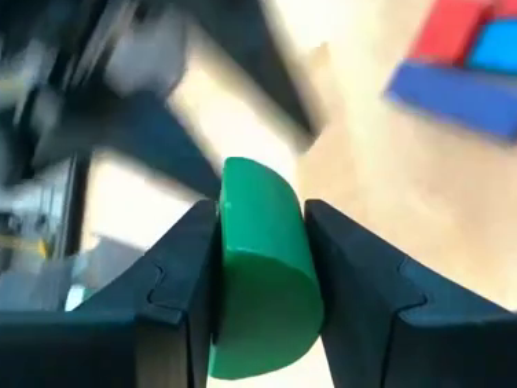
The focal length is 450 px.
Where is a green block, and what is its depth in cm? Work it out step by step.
Position in the image: (271, 299)
Opposite edges: (224, 268), (315, 273)
Apparent size = sqrt((315 - 224)**2 + (273 - 268)**2) = 91 px
True size ~ 1.7 cm
Distance = focal length * true size / apparent size = 450 * 1.7 / 91 = 8.4 cm
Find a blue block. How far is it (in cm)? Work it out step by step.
Position in the image: (488, 108)
Opposite edges: (452, 122), (470, 74)
Apparent size = sqrt((470 - 452)**2 + (122 - 74)**2) = 51 px
True size ~ 2.7 cm
Distance = focal length * true size / apparent size = 450 * 2.7 / 51 = 23.8 cm
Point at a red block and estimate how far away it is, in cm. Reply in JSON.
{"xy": [461, 11], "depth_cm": 23.8}
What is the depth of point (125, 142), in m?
0.165
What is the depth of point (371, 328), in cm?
6.8
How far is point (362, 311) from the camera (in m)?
0.072
